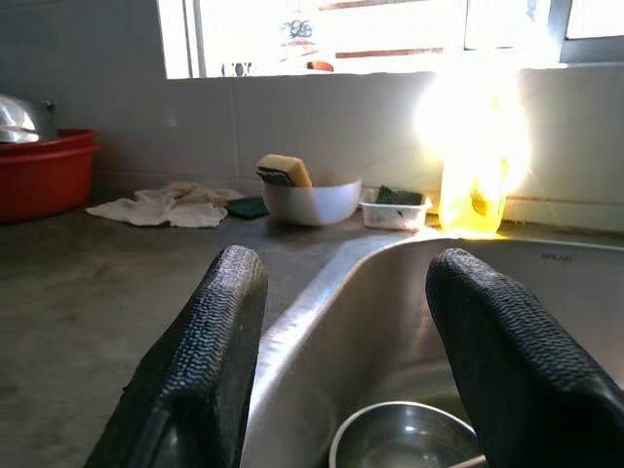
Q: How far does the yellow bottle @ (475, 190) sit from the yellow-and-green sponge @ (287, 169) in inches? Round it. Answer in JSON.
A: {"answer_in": 9}
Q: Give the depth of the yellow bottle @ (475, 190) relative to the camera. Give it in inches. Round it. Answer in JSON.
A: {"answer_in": 18}
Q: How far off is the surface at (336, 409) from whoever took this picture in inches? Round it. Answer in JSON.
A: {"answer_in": 15}
